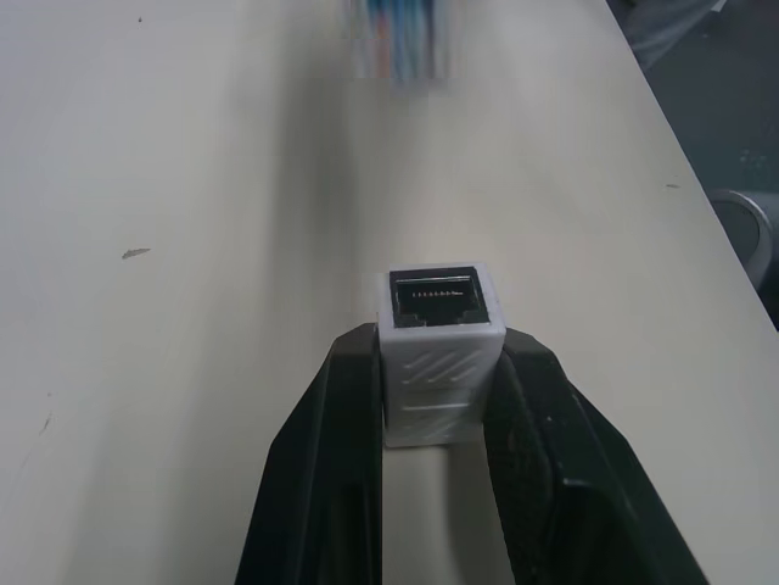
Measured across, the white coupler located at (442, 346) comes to 0.8 in.
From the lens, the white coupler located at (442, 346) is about 3.1 in away.
